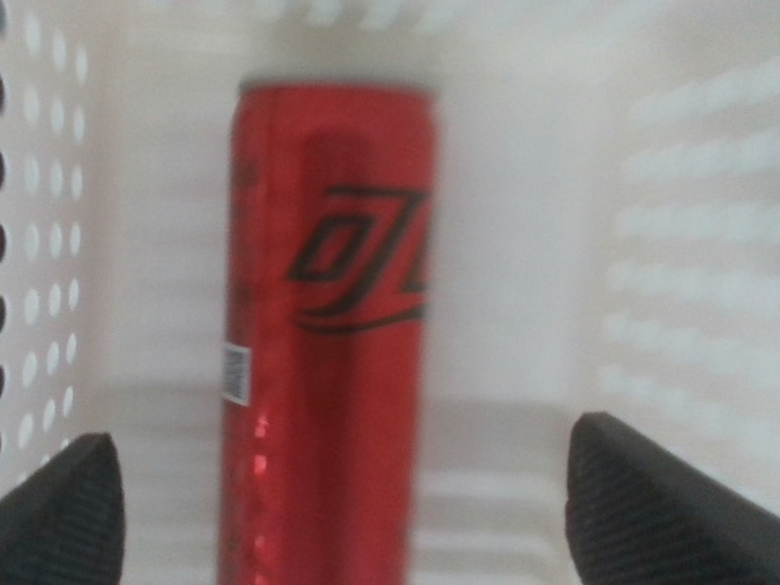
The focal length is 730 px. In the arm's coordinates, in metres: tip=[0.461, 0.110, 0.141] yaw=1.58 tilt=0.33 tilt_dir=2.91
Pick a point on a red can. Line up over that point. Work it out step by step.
Red can: at (327, 325)
Spot straight below the gripper: (324, 409)
Error right in the image ≈ 0.001 m
Error up in the image ≈ 0.020 m
Image right, in the arm's axes = (cos(yaw), sin(yaw)) = (cos(1.58), sin(1.58)) = (-0.009, 1.000)
Image up, in the arm's axes = (-sin(yaw), cos(yaw)) = (-1.000, -0.009)
Move = error right × image right + error up × image up = 0.001 × (-0.009, 1.000) + 0.020 × (-1.000, -0.009) = (-0.020, 0.001) m
Target = tip + move = (0.461, 0.110) + (-0.020, 0.001) = (0.441, 0.111) m
Distance to move = √((-0.020)² + 0.001²) = 0.02002 m
Lined up before moving (within 0.02 m)? 0.02002 ≥ 0.02, so no
